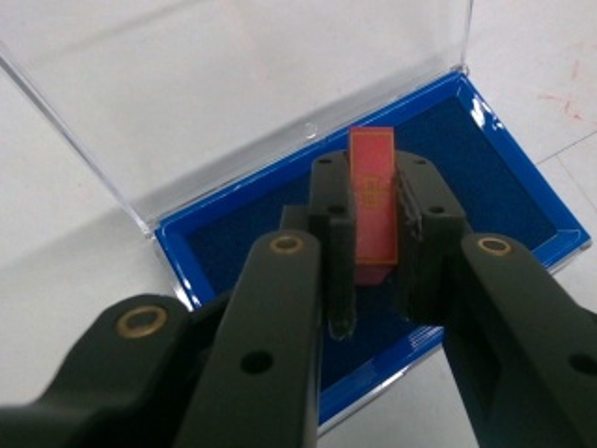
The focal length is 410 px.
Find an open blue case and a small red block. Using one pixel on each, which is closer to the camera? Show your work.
Open blue case: pixel (504, 200), depth ~ 15.0 cm
Small red block: pixel (374, 200), depth ~ 10.5 cm
Comparison: 10.5 < 15.0
Answer: small red block
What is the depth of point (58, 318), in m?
0.14
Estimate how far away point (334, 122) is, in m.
0.17
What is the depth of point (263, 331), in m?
0.06
